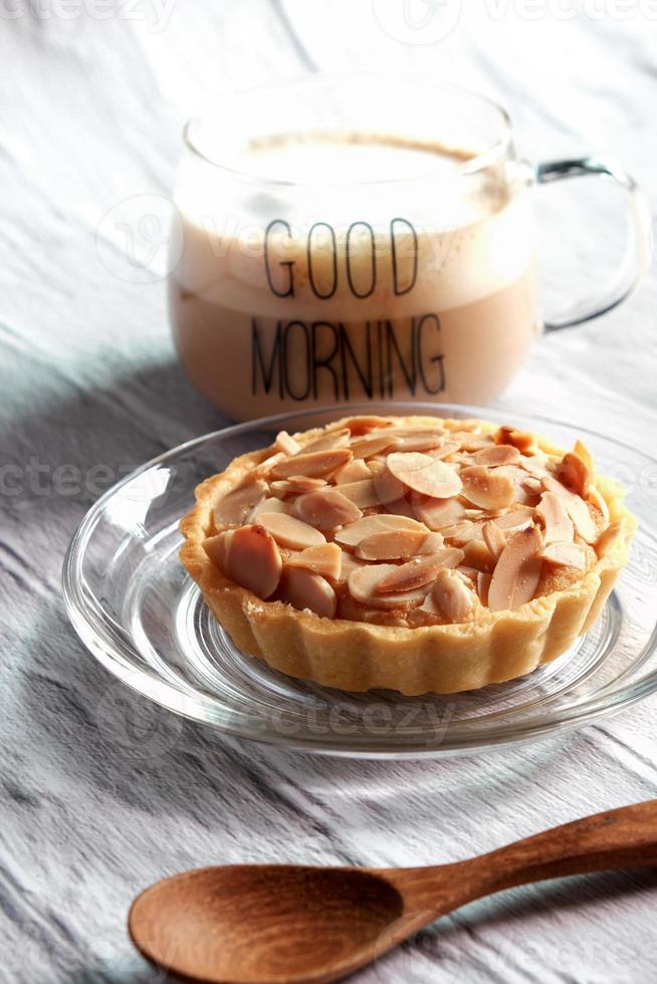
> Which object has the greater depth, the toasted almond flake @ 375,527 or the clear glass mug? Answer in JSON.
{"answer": "clear glass mug"}
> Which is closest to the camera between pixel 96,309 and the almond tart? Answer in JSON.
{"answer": "almond tart"}
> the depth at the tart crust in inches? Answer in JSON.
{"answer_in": 17.3}
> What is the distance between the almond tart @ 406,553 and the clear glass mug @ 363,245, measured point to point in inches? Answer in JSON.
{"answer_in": 4.3}
